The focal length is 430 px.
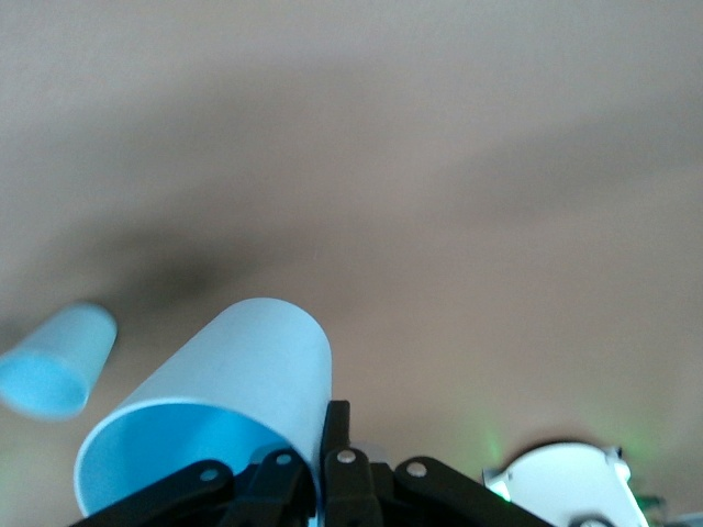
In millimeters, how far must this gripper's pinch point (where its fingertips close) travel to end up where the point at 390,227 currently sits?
240

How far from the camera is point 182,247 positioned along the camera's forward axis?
0.39 m

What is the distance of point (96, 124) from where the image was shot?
12.91 inches

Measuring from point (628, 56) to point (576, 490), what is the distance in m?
0.47

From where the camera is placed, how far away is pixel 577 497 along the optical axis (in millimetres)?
495

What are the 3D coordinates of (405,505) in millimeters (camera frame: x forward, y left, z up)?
(106, -13, -60)

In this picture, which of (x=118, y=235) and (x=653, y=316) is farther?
(x=653, y=316)

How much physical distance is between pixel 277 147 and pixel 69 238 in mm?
209

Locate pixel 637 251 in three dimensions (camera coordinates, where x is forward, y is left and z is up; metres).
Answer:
(0.400, -0.269, 0.013)

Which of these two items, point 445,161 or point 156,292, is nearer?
point 445,161

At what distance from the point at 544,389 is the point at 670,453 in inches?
9.47

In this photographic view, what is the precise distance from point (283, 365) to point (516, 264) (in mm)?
317

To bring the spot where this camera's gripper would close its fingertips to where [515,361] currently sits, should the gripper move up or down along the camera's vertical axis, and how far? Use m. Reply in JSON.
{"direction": "down", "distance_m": 0.047}

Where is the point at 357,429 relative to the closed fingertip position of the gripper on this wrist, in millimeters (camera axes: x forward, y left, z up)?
(358, -15, -143)

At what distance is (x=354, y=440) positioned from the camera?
1.748ft

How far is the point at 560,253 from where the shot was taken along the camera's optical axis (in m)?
0.40

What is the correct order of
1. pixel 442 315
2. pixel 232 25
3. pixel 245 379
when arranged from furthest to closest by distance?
1. pixel 442 315
2. pixel 232 25
3. pixel 245 379

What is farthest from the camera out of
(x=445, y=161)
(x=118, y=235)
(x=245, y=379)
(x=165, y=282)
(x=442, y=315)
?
(x=442, y=315)

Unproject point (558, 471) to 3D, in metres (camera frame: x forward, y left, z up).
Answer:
(0.520, -0.252, -0.255)

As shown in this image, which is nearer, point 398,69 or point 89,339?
point 398,69

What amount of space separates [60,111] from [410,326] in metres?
0.36

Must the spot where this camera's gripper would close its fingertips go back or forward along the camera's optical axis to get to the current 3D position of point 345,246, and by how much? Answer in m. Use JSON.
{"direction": "forward", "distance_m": 0.226}

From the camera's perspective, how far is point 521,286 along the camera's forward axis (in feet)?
1.37

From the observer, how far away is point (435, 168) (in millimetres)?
353

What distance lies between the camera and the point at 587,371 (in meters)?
0.48

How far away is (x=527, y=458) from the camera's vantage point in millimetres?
545
